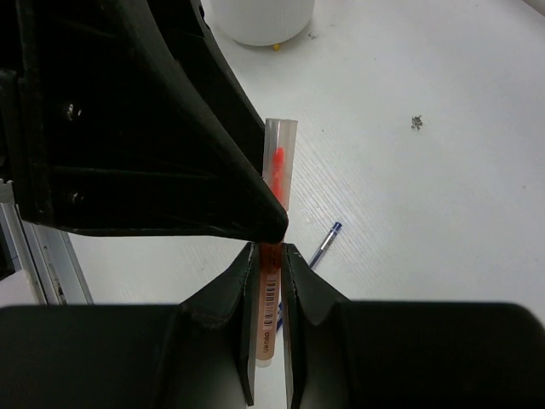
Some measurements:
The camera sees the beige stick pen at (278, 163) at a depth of 5.4 inches.
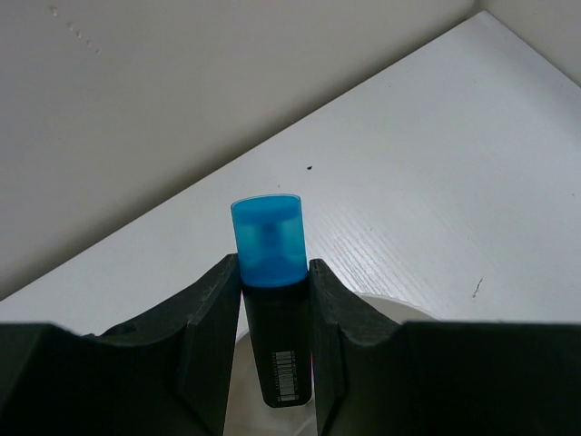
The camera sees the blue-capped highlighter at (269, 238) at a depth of 5.1 inches.
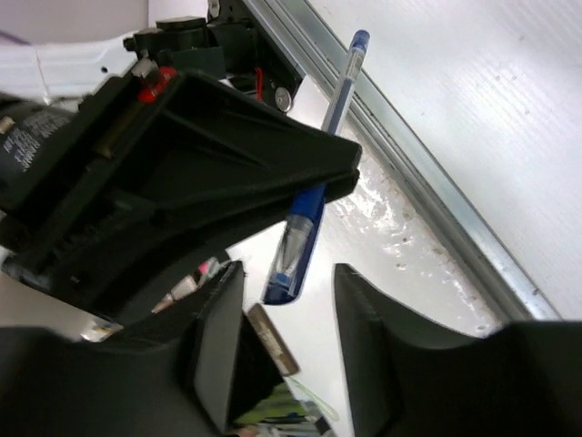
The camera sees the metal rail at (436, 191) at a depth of 13.2 inches.
